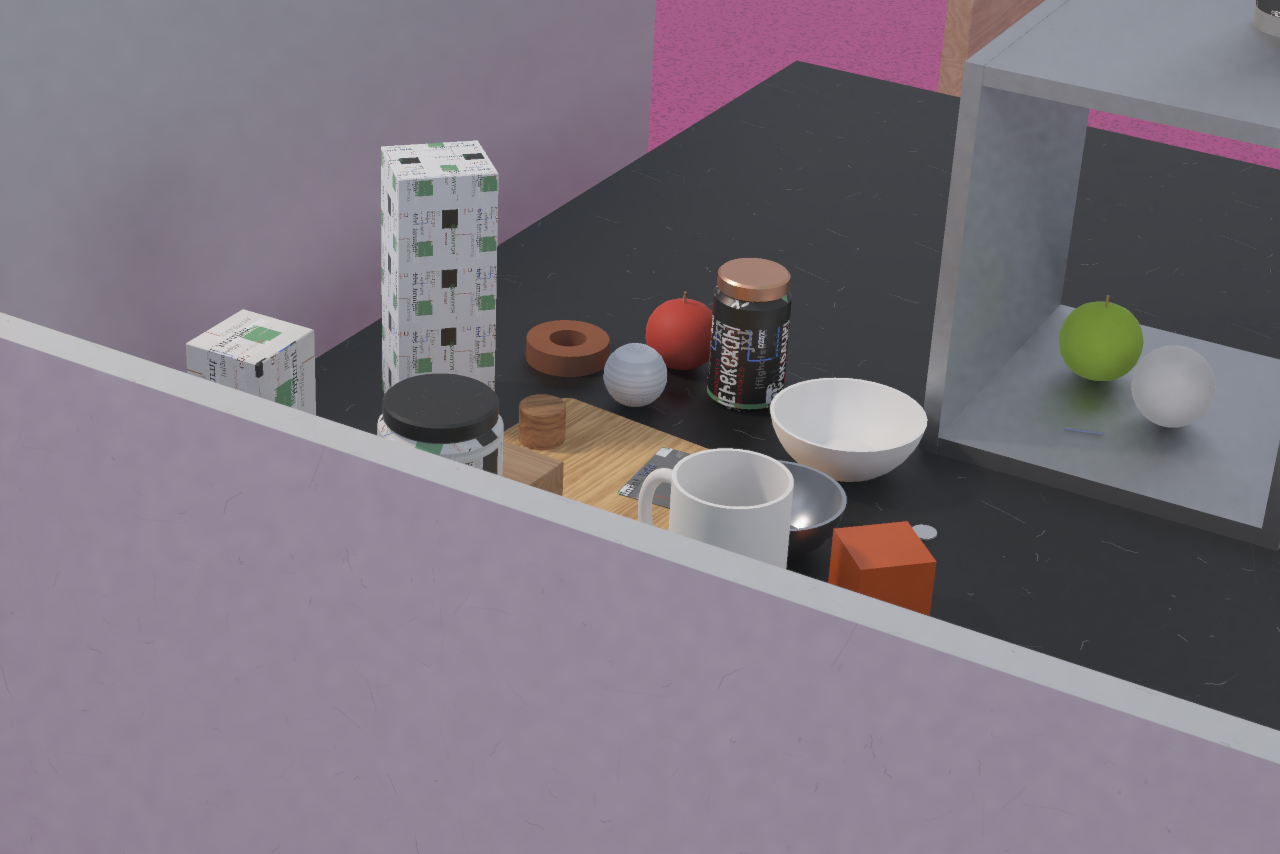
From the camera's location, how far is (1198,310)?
2.13m

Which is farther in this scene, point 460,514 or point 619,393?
point 619,393

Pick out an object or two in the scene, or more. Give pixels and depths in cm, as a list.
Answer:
- jar (749, 334): 186.7 cm
- coin (925, 532): 174.6 cm

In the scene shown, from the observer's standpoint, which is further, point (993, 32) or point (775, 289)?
point (993, 32)

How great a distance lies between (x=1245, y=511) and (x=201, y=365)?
0.80 metres

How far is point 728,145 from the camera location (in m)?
2.44

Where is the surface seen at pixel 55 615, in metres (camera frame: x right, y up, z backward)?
(-0.287, -0.093, -1.135)

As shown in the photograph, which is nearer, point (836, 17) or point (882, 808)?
point (882, 808)

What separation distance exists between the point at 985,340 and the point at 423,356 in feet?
1.51

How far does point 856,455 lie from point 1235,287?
592mm

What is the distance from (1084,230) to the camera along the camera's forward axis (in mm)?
2279

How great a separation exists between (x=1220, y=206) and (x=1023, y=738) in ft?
5.17

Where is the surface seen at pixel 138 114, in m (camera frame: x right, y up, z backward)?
(-0.427, 0.266, -1.972)

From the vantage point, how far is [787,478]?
1.59 meters

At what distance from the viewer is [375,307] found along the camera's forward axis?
2391 millimetres

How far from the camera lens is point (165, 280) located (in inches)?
81.39

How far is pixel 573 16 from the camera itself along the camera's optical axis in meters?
2.59

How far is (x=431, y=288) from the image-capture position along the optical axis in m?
1.80
